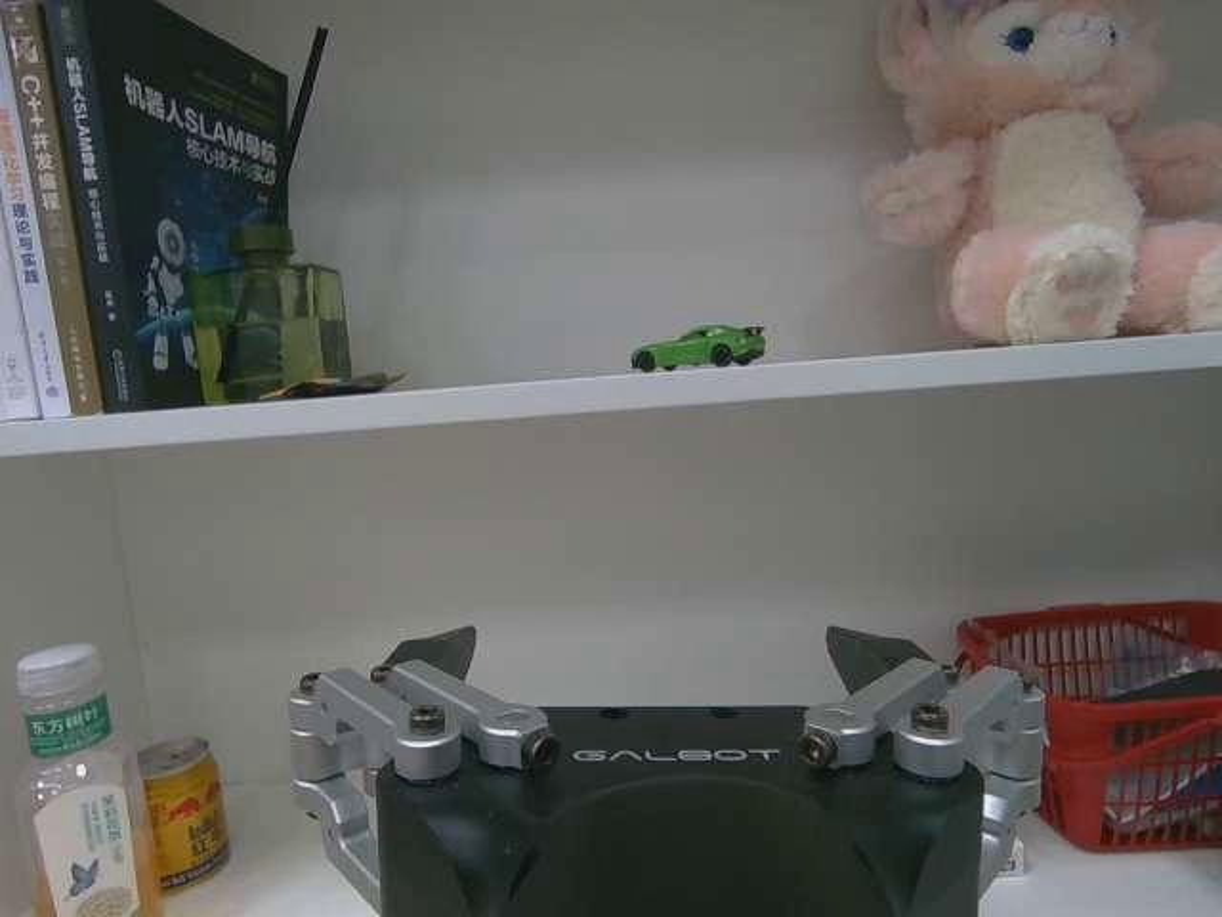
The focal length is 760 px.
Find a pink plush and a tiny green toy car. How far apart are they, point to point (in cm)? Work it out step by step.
Pink plush: pixel (1033, 186), depth ~ 47.6 cm
Tiny green toy car: pixel (715, 344), depth ~ 43.4 cm
Difference across the image ~ 23.6 cm
Depth difference = 47.6 - 43.4 = 4.2 cm
Total distance = sqrt(difference across the image**2 + depth difference**2) = sqrt(23.6**2 + 4.2**2) = 24.0 cm
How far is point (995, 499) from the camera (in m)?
0.640
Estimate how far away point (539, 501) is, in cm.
64.5
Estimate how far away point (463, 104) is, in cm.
60.0
